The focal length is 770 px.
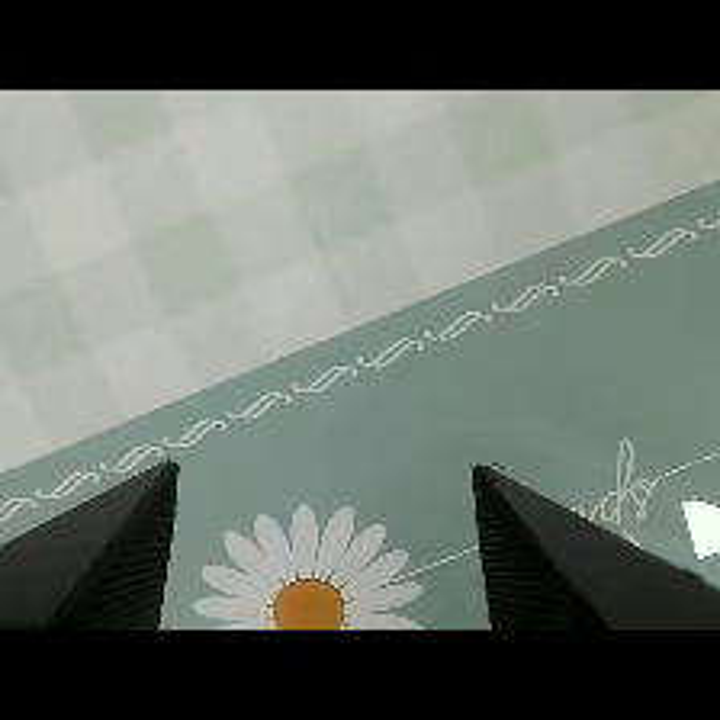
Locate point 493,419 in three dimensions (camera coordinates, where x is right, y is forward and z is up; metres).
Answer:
(0.079, 0.386, -0.024)

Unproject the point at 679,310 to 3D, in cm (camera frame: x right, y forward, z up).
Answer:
(16.8, 37.8, 3.0)

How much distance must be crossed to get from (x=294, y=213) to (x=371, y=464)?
129 mm

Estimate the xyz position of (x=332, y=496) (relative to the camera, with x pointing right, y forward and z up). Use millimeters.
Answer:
(-1, 392, -63)

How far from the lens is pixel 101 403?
0.379m

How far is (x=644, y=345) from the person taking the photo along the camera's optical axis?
38.1 centimetres

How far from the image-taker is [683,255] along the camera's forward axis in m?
0.372

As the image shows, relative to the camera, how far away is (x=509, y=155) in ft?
1.183

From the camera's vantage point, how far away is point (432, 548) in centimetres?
40.0

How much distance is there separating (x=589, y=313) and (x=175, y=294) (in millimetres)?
201

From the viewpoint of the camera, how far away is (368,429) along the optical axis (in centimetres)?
38.5

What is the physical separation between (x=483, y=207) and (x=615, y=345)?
0.312 ft

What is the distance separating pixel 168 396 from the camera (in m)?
0.380

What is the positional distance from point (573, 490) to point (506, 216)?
0.470 ft

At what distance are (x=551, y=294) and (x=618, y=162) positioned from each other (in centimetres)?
6.8

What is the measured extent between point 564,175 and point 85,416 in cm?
25.8

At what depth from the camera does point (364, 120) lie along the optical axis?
355 millimetres

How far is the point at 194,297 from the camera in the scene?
37.0 centimetres
